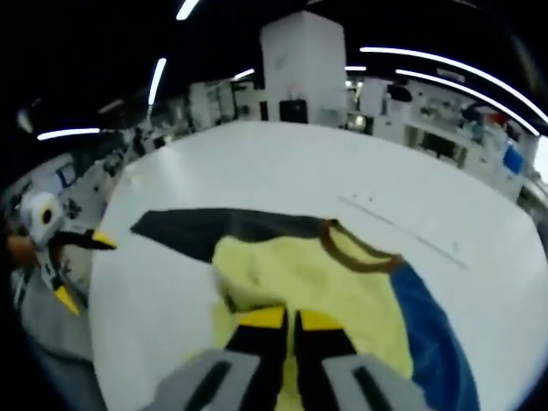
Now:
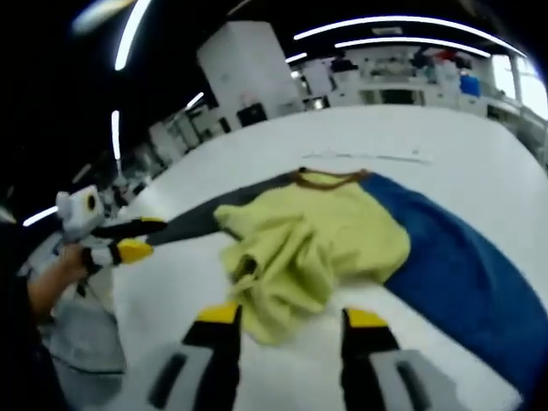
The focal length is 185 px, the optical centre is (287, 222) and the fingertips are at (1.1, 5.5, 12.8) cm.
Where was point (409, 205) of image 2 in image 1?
[428, 325]
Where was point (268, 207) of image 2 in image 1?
[279, 262]
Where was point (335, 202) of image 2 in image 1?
[356, 291]
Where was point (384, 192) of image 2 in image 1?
[410, 297]
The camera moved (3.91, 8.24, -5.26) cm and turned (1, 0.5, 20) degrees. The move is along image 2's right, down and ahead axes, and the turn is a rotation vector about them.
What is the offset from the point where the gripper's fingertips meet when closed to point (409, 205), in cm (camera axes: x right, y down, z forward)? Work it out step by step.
Match in image 1: (428, 325)
Lens distortion: too large to triangulate
Depth ~ 19.7 cm
Right of the camera ~ 15.5 cm
Down from the camera ~ -2.2 cm
From the fingertips = (right, down, depth) - fingertips = (15.5, -2.2, 19.7) - (1.1, 5.5, 12.8) = (14.4, -7.7, 6.9) cm
If I closed now, would that point be between the fingertips? no
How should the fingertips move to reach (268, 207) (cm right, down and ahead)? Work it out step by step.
Match in image 1: (279, 262)
Lens distortion: small
Corrected for the turn = (279, 262) rotated by (-1, -0.5, -20) degrees = (292, 266)
Disparity in y = 266 - 207 = 59 px
Pixels from centre = 266 - 222 = 44 px
Depth = (focal length * move down - pixels from centre * move ahead) / disparity = (185 * 8.24 - 44 * (-5.26)) / 59 = (1524.4 - (-231.44)) / 59 = 1755.84 / 59 = 29.8 cm
Right of the camera = (x - centre x) * depth / focal length = (268 - 287) * 29.8 / 185 = -3.1 cm
Down from the camera = (y - centre y) * depth / focal length = (207 - 222) * 29.8 / 185 = -2.4 cm
From the fingertips = (right, down, depth) - fingertips = (-3.1, -2.4, 29.8) - (1.1, 5.5, 12.8) = (-4.2, -7.9, 17.0) cm
If I closed now, would that point be between the fingertips? no
